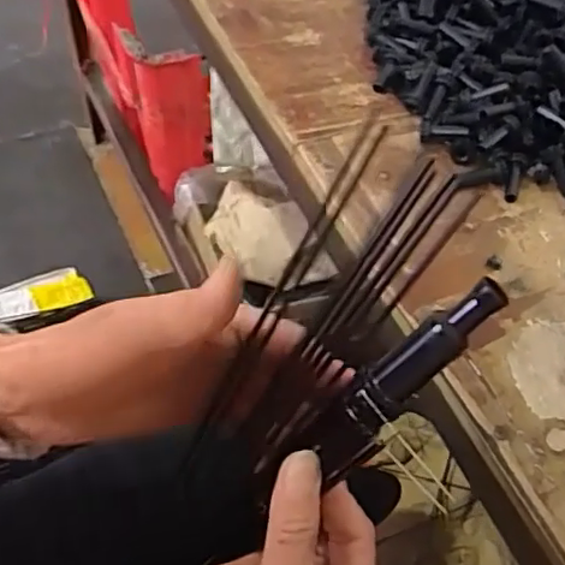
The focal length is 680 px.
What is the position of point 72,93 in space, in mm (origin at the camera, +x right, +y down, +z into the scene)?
(-430, -390, 1533)

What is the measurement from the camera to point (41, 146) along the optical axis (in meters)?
1.500

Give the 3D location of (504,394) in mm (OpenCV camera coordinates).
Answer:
(136, 69, 398)

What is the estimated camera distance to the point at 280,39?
586 millimetres

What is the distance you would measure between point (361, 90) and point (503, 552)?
2.423 feet

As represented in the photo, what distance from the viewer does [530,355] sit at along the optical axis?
418 mm

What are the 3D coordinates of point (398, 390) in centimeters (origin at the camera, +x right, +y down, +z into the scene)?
(4.5, 4.2, 25.6)

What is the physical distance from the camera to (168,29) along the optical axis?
1280 mm

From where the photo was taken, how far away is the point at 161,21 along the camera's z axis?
126.9 cm

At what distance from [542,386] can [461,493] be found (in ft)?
2.371

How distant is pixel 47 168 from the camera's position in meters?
1.491

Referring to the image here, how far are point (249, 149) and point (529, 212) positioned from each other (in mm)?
487

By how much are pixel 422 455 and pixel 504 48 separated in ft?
2.405

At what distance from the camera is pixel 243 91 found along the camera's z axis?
1.813ft

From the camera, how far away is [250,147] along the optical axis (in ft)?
2.979

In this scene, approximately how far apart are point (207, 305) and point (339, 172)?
28.1cm

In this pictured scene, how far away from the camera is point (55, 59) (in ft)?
5.205
